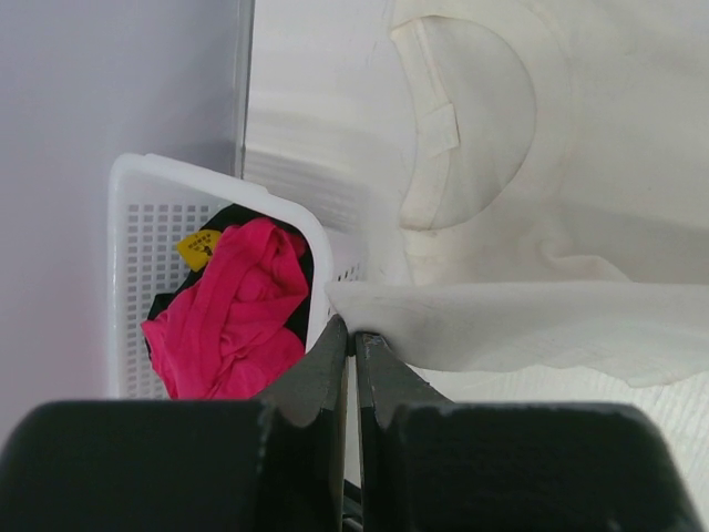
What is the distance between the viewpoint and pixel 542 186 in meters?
0.278

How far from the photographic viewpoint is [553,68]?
0.265 m

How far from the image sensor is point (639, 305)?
9.27 inches

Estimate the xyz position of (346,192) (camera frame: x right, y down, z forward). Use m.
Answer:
(-0.009, -0.069, 0.373)

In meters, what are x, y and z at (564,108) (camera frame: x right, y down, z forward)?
(0.127, -0.101, 0.264)

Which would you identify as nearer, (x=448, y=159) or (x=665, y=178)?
(x=665, y=178)

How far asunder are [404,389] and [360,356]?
0.079 feet

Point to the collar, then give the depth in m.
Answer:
[465, 133], 0.303 m

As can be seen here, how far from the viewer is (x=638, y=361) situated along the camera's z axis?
0.823ft

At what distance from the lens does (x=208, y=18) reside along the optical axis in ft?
1.464

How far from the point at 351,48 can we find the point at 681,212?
26.0cm

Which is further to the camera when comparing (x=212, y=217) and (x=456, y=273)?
(x=212, y=217)

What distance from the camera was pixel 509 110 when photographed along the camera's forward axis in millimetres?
283

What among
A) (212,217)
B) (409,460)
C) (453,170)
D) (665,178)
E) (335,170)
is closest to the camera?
(409,460)

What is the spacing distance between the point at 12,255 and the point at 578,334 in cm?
43.2

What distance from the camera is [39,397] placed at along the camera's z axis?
0.409 m

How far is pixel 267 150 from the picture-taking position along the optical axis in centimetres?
41.7

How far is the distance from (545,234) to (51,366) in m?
0.449
